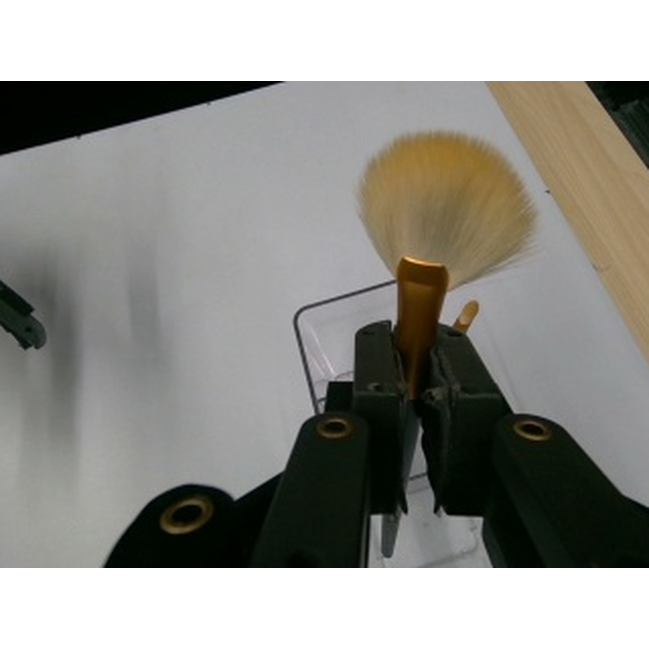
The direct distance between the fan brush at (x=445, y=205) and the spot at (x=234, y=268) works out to 11.1 inches.
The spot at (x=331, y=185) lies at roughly 14.5 inches from the camera.
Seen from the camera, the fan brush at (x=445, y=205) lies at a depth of 3.3 inches.
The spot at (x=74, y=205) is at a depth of 15.7 inches.
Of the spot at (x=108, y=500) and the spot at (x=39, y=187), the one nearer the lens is the spot at (x=108, y=500).
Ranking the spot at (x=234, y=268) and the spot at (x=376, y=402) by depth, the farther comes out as the spot at (x=234, y=268).
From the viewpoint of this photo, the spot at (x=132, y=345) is 13.2 inches away.
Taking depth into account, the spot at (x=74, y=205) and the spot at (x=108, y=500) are 10.0 inches apart.
